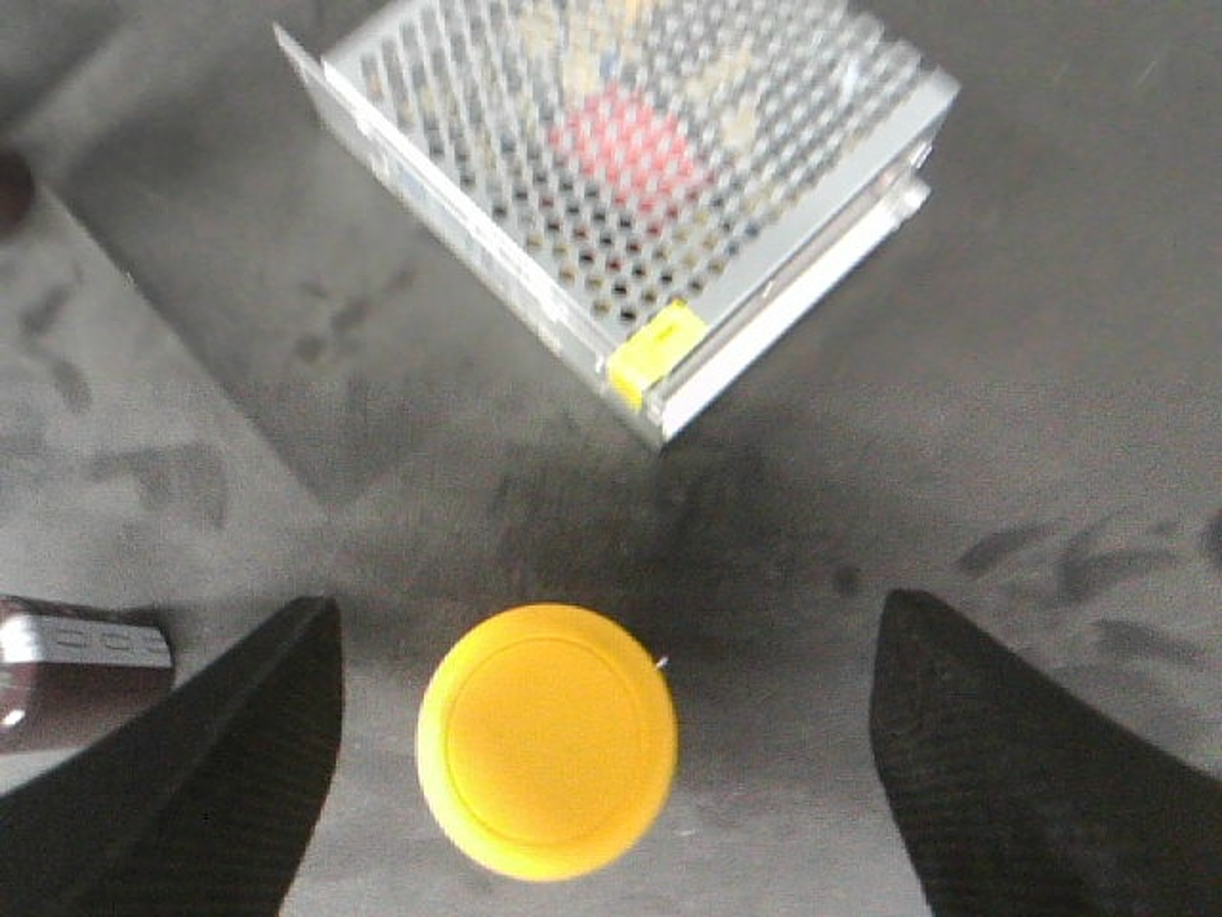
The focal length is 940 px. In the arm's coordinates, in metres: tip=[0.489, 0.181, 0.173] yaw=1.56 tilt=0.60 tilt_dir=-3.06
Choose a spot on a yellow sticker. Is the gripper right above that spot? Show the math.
Yellow sticker: pixel (646, 358)
Going straight down, the gripper lands at: (618, 660)
Offset right in the picture ~ 0.004 m
Offset up in the picture ~ 0.061 m
Picture right, in the arm's axes = (cos(yaw), sin(yaw)) = (cos(1.56), sin(1.56)) = (0.011, 1.000)
Picture up, in the arm's axes = (-sin(yaw), cos(yaw)) = (-1.000, 0.011)
Move = offset right * picture right + offset up * picture up = 0.004 * (0.011, 1.000) + 0.061 * (-1.000, 0.011) = (-0.061, 0.005) m
Goal = tip + move = (0.489, 0.181) + (-0.061, 0.005) = (0.428, 0.186) m
Distance to move = sqrt((-0.061)**2 + 0.005**2) = 0.061 m
Lined up (within 0.02 m)? 0.061 >= 0.02, so no
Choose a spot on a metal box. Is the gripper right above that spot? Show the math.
Metal box: pixel (659, 172)
Going straight down, the gripper lands at: (618, 660)
Offset right in the picture ~ 0.007 m
Offset up in the picture ~ 0.106 m
Picture right, in the arm's axes = (cos(yaw), sin(yaw)) = (cos(1.56), sin(1.56)) = (0.011, 1.000)
Picture up, in the arm's axes = (-sin(yaw), cos(yaw)) = (-1.000, 0.011)
Move = offset right * picture right + offset up * picture up = 0.007 * (0.011, 1.000) + 0.106 * (-1.000, 0.011) = (-0.106, 0.008) m
Goal = tip + move = (0.489, 0.181) + (-0.106, 0.008) = (0.383, 0.189) m
Distance to move = sqrt((-0.106)**2 + 0.008**2) = 0.106 m
Lined up (within 0.02 m)? 0.106 >= 0.02, so no
